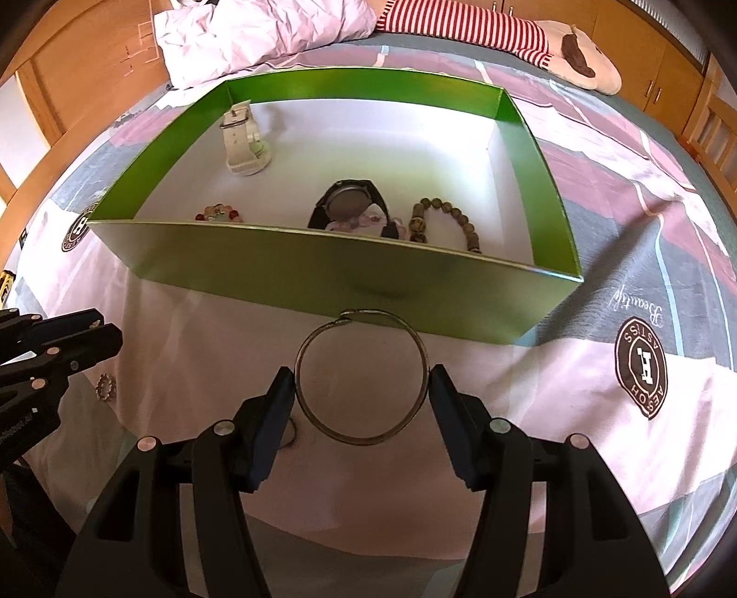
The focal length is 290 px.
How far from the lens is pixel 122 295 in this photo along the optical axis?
166mm

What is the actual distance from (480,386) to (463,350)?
22 mm

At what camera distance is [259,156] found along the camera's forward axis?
0.21m

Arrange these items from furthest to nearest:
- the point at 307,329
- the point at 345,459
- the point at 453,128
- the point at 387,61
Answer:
the point at 387,61
the point at 453,128
the point at 307,329
the point at 345,459

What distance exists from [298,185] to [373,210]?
6.9 cm

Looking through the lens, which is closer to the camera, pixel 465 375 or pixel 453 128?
pixel 465 375

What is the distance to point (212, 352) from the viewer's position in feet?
0.49

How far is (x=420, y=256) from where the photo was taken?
0.313 feet

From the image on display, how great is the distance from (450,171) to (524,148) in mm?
80

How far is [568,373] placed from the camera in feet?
0.45

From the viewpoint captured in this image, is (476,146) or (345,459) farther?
(476,146)

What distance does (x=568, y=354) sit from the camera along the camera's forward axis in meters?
0.14

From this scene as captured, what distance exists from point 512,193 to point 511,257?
0.05m

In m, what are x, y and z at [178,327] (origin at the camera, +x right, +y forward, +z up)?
(-0.122, 0.155, -0.019)

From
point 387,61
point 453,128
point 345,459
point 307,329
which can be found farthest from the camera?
point 387,61

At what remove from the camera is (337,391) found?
14.0cm

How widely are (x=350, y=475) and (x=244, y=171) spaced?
235 mm

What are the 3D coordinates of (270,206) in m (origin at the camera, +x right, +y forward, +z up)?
(-0.074, 0.200, 0.070)

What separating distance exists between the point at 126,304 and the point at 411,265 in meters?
0.21

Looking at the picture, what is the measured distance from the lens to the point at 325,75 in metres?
0.20

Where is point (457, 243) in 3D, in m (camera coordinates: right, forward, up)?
(0.059, 0.181, 0.037)

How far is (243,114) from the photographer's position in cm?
17.8

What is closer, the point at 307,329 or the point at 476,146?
the point at 307,329
